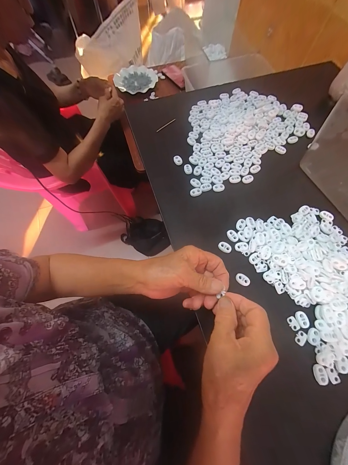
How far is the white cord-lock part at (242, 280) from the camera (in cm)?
28.8
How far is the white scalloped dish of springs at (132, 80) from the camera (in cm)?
80.4
